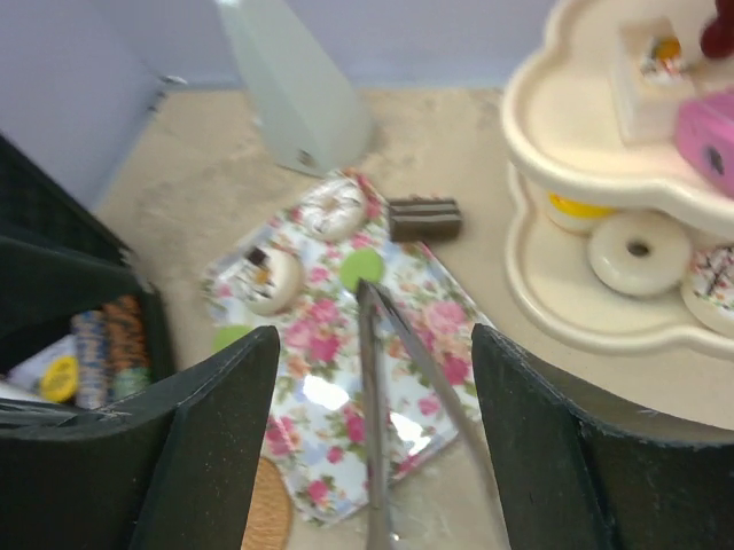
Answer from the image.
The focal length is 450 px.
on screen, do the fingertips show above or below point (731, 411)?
above
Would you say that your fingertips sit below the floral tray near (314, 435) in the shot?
no
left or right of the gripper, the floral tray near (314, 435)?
left
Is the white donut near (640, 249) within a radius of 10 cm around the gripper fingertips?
no
